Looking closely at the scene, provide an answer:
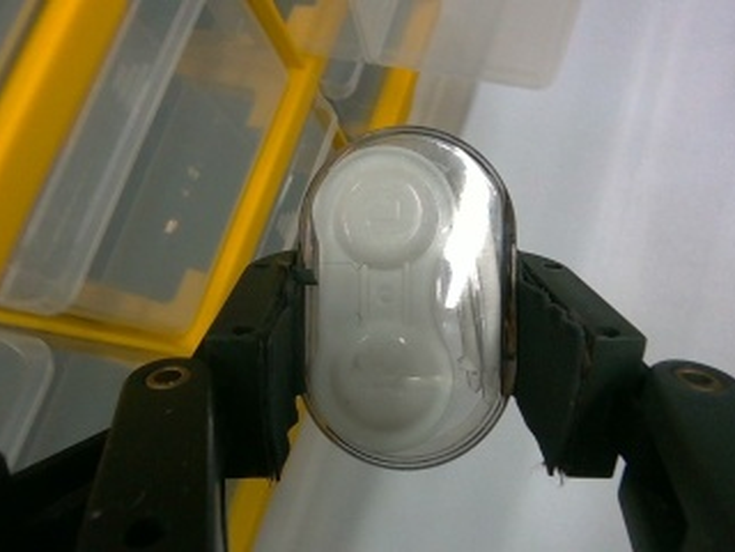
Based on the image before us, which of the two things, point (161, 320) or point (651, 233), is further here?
point (651, 233)

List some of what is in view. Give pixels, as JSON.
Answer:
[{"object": "clear oval case", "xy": [405, 297]}]

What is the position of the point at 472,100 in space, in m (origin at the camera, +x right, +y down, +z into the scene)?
(0.065, -0.110, 0.314)

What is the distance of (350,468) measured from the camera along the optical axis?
0.28 metres

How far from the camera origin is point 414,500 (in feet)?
0.87

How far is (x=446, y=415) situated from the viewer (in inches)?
3.23

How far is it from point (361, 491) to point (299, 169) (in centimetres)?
17.6

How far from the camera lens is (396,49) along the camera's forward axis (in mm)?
183

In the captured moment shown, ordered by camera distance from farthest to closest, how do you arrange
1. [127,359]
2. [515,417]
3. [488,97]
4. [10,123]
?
1. [488,97]
2. [515,417]
3. [127,359]
4. [10,123]

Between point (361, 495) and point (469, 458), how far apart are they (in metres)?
0.06

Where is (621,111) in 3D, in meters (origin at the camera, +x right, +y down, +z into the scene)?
(0.147, -0.095, 0.291)

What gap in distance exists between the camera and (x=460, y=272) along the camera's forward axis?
0.276 ft

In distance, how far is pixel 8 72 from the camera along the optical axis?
0.335ft

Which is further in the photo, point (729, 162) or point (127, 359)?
point (729, 162)

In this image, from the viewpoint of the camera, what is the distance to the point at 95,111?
0.11 m

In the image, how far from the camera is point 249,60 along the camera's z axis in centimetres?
17.6

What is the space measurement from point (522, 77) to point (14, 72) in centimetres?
15.0

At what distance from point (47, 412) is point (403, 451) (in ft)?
0.35
